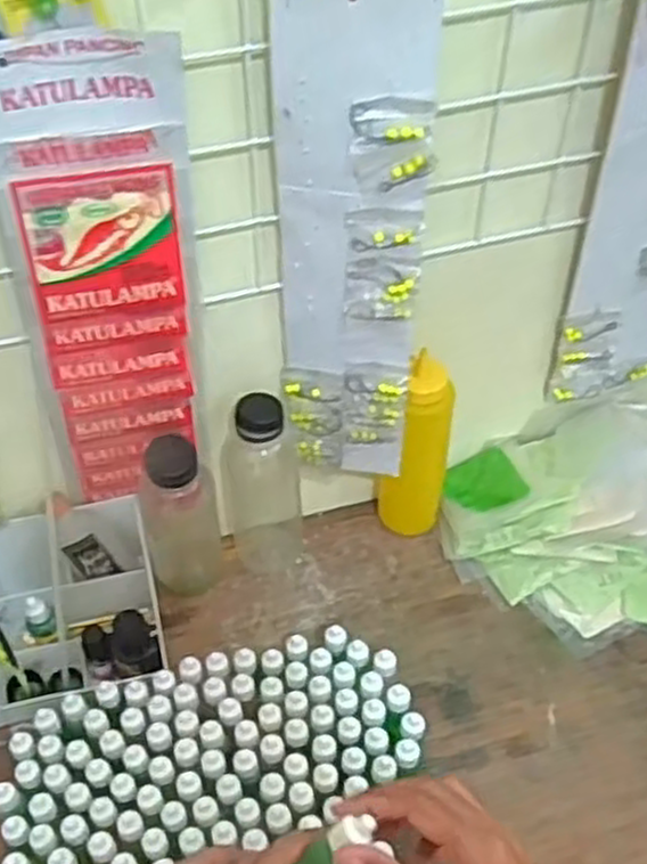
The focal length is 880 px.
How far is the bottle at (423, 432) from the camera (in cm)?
79.7
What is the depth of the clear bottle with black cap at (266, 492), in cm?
78.1
